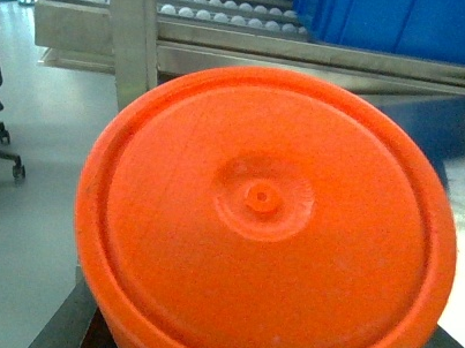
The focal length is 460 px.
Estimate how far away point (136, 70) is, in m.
0.720
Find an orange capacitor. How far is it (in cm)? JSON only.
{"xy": [265, 242], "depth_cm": 6.1}
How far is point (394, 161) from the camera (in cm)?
6.4
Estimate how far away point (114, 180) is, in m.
0.063
